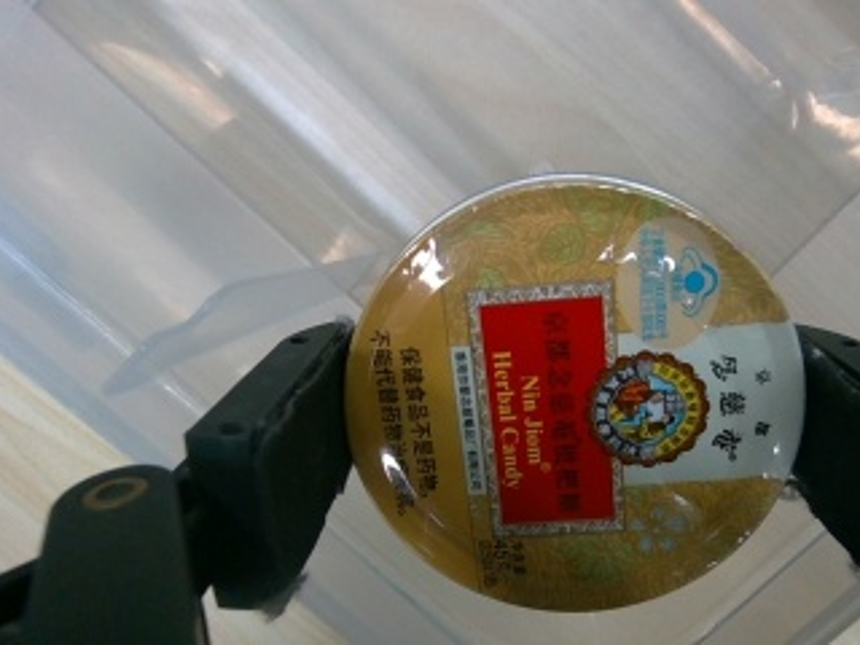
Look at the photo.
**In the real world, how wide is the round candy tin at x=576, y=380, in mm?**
~59 millimeters

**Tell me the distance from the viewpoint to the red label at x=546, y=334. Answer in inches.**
~3.0 inches

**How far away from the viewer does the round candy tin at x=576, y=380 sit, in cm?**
~7.6 centimeters

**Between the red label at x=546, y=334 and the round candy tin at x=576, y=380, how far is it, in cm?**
~0.7 centimeters

